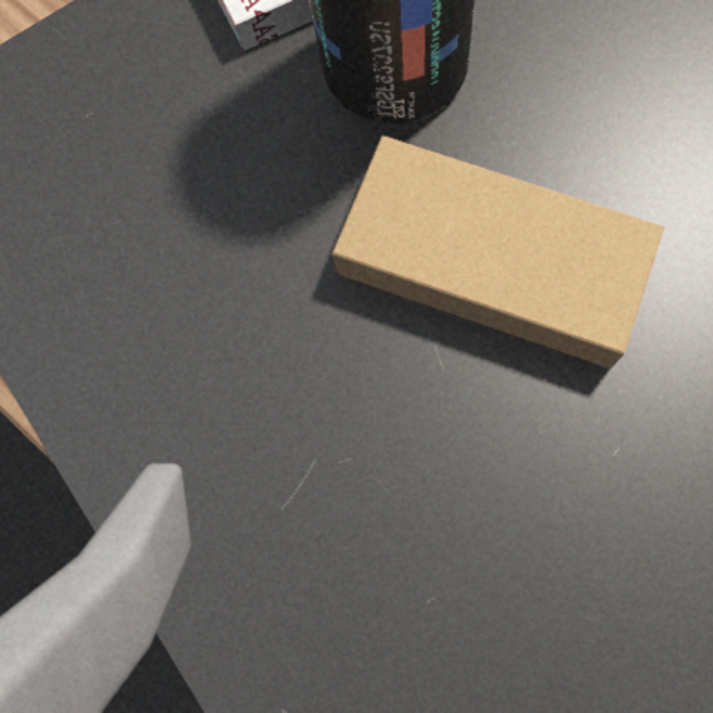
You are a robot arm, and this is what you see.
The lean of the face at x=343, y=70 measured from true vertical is 0 deg.
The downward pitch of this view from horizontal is 74 deg.
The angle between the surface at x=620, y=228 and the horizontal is 0 deg.
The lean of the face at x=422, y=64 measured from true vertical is 0 deg.
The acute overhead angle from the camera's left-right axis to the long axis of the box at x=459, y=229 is 21 deg.
